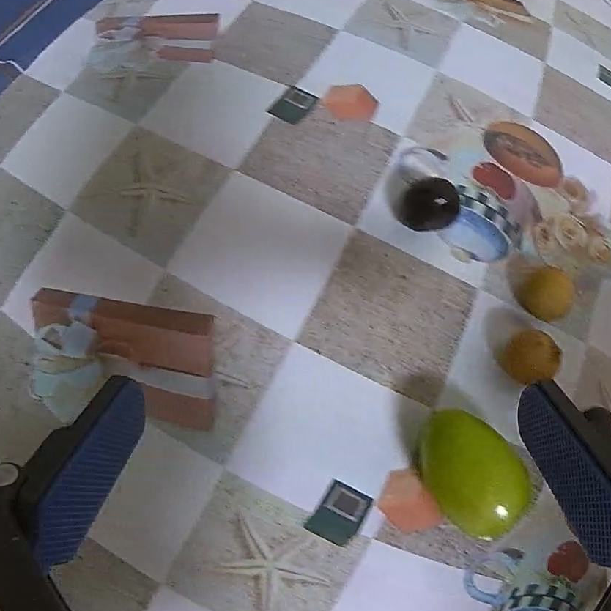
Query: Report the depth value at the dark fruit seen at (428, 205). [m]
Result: ~0.196m
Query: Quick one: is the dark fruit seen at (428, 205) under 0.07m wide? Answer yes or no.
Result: yes
